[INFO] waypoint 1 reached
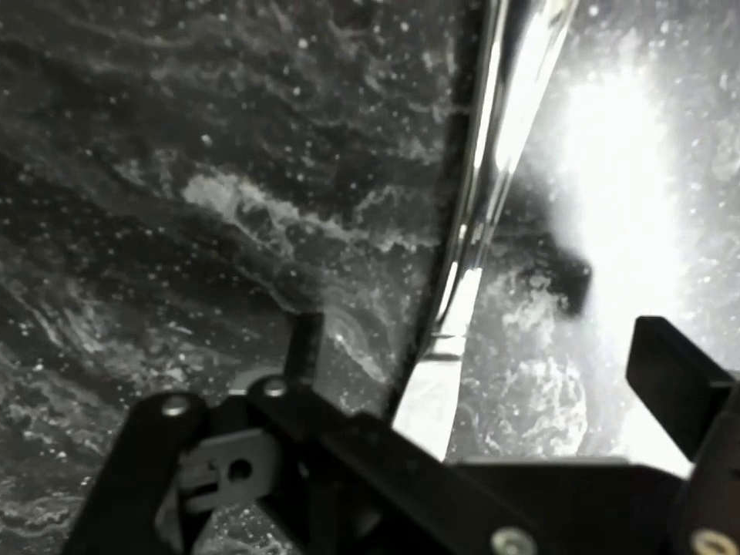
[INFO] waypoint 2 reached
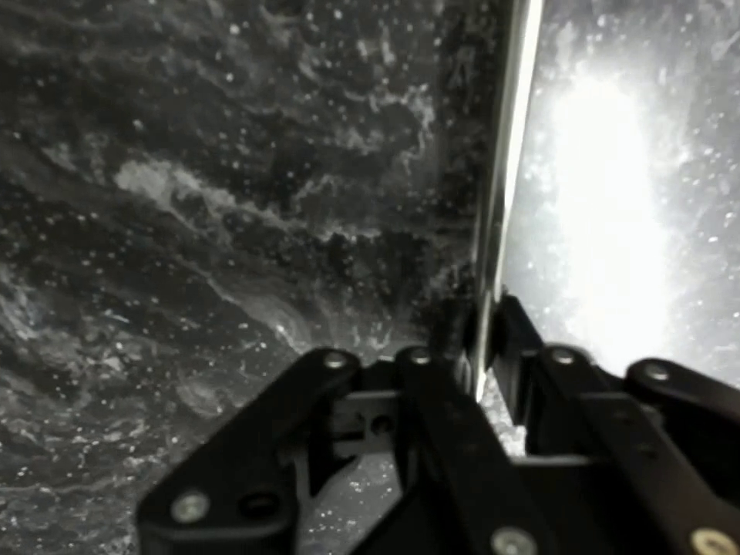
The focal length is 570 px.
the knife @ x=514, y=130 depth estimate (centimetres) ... 14.4
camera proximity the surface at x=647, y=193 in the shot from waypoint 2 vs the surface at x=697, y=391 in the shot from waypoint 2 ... surface at x=697, y=391 in the shot from waypoint 2
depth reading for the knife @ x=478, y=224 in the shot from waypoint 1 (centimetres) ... 15.5
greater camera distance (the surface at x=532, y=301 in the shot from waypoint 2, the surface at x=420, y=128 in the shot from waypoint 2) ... surface at x=532, y=301 in the shot from waypoint 2
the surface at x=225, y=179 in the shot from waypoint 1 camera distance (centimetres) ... 14.1
